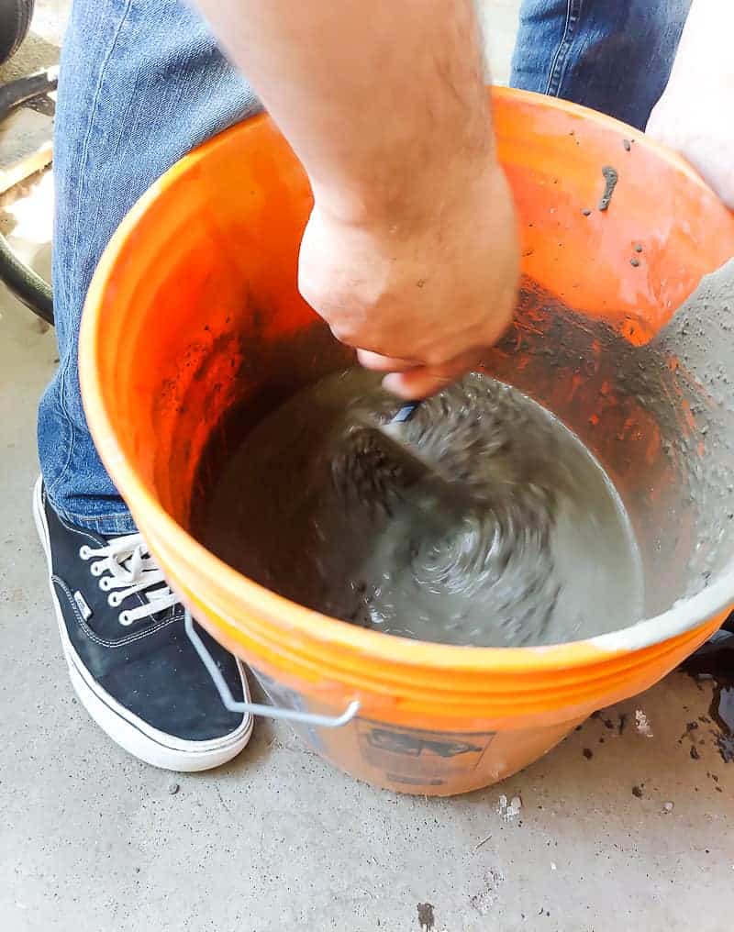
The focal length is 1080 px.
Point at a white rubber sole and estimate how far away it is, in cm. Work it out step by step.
Location: (119, 715)
Edges: (33, 497), (194, 771)
Apparent size = sqrt((194 - 33)^2 + (771 - 497)^2) = 318 px
Physical size: about 24.2 cm
Distance = focal length * physical size / apparent size = 1080 * 24.2 / 318 = 82.2 cm
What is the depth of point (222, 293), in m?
0.78
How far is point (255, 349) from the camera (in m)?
0.85
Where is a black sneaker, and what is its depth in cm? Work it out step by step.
Location: (137, 649)
Edges: (34, 490), (213, 764)
Apparent size = sqrt((213 - 34)^2 + (764 - 490)^2) = 327 px
Physical size: about 25.8 cm
Distance = focal length * physical size / apparent size = 1080 * 25.8 / 327 = 85.2 cm
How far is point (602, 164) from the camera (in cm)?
77.1
